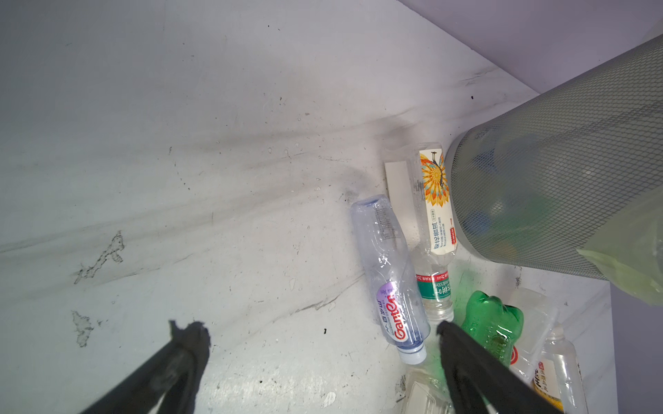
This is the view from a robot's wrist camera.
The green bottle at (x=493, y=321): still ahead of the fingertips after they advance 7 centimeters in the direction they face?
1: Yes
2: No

1

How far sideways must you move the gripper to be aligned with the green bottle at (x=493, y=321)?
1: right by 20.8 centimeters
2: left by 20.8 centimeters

1

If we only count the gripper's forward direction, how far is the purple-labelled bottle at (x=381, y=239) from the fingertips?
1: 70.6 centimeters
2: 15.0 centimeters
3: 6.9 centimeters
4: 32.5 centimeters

2

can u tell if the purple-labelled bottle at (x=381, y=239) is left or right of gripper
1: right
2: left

1

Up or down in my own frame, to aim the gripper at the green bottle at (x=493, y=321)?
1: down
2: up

1

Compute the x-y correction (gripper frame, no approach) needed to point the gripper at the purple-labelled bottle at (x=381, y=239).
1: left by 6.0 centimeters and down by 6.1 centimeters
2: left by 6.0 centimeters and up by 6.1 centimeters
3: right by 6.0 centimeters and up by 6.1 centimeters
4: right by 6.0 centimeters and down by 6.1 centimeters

4

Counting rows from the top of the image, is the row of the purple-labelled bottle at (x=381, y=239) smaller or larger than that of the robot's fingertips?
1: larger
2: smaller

2

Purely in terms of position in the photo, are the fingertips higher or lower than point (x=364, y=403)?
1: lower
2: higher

2

